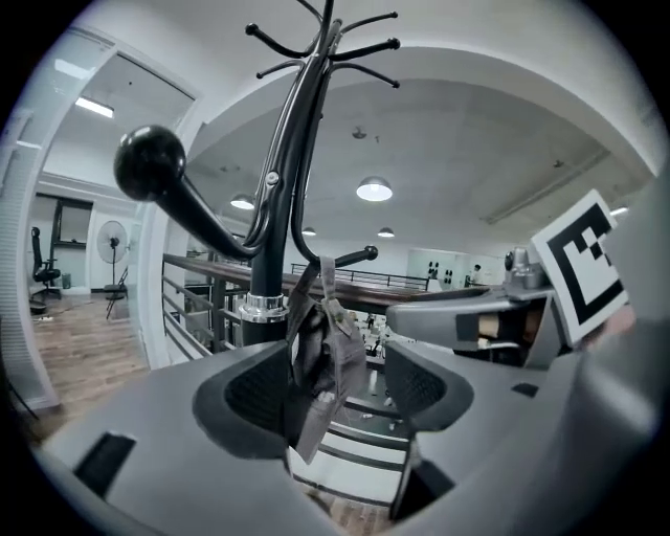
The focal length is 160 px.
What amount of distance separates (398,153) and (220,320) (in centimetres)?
347.8

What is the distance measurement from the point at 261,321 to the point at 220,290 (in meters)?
0.75

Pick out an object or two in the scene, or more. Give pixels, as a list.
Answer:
- cap [324,357]

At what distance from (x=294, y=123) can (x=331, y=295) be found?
0.20 meters

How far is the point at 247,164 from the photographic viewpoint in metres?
2.90

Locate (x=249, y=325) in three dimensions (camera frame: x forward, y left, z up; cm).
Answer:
(13.2, 8.2, -5.5)

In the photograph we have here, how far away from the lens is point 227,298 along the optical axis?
15.552 ft

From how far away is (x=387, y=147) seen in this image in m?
2.38

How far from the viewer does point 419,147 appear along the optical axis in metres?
2.23

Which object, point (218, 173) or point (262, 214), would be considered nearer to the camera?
point (262, 214)

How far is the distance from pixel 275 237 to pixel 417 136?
3.15 m

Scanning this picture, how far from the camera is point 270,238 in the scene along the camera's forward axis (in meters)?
0.14

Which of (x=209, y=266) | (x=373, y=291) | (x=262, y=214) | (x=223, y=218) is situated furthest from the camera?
(x=223, y=218)

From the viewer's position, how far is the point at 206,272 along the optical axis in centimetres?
69.8

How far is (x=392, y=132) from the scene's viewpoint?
2037 millimetres

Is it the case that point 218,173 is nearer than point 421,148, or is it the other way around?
point 421,148

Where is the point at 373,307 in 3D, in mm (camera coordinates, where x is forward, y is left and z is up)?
(417, -99, -111)

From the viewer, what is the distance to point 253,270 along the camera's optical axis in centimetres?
14.1
